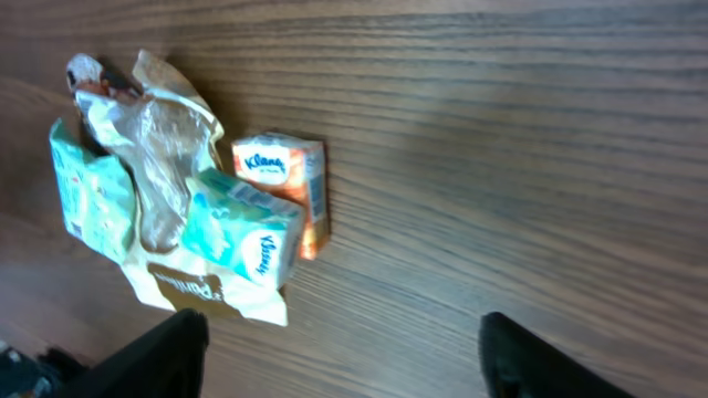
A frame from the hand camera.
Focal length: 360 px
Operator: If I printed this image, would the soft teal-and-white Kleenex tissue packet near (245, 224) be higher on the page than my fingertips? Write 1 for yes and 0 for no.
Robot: 1
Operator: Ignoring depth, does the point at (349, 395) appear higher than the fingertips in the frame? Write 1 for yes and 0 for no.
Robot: 0
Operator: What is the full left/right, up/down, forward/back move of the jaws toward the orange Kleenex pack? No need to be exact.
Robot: Left by 4 centimeters / up by 0 centimeters / forward by 13 centimeters
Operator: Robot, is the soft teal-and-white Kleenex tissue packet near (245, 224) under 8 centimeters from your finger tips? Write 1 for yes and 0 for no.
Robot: 0
